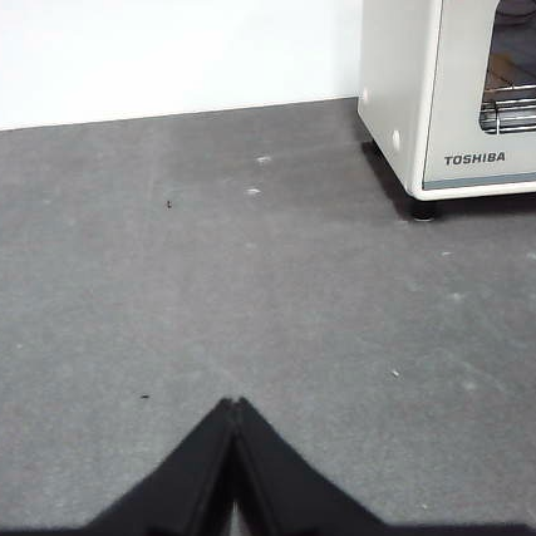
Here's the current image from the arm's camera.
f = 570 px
In the photo, does the cream-white oven located at column 492, row 97 appear to the left of the hand?
nope
Report the depth value at the cream-white oven located at column 492, row 97. Report lengths in mm. Leave out the unit.
371
Where is the cream-white oven located at column 492, row 97 vertically relative to where my hand is pointing, in the wrist camera image in mm?
66 up
